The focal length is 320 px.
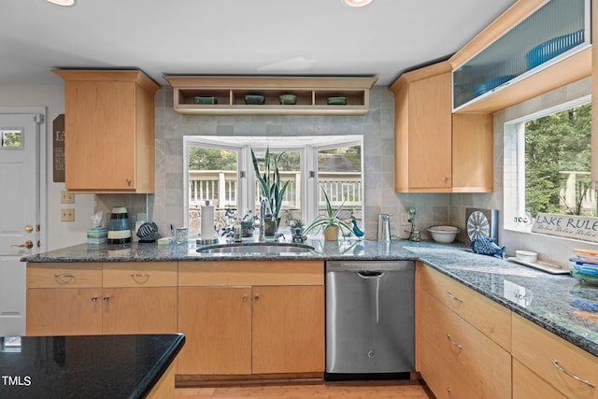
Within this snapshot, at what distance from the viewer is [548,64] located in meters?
1.46

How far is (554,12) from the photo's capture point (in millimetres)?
1453

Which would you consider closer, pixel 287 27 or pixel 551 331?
pixel 551 331

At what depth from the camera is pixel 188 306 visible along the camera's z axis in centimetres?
213

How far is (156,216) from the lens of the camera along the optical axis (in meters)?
2.85

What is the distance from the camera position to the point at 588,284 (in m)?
1.46

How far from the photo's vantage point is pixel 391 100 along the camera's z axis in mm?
2865

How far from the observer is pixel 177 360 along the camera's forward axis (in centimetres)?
215

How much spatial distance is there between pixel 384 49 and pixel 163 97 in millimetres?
1898

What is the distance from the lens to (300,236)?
275 centimetres

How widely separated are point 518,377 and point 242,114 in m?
2.45

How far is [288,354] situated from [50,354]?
160cm

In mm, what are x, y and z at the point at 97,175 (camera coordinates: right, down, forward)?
(-1550, -187, 2473)

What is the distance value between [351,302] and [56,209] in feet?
8.77

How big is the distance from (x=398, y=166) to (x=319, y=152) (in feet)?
2.50

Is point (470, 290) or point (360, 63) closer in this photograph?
point (470, 290)

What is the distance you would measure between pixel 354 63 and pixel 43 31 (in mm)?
1996

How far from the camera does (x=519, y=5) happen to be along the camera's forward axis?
5.26ft

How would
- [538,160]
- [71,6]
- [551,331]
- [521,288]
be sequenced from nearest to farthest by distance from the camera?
[551,331]
[521,288]
[71,6]
[538,160]

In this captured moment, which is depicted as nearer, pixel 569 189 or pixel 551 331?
pixel 551 331

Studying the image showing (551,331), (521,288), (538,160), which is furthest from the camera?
(538,160)

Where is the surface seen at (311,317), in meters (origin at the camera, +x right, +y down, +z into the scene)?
(0.08, 0.79, 2.15)

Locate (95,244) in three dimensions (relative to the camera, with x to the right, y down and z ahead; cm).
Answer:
(-166, 37, 262)
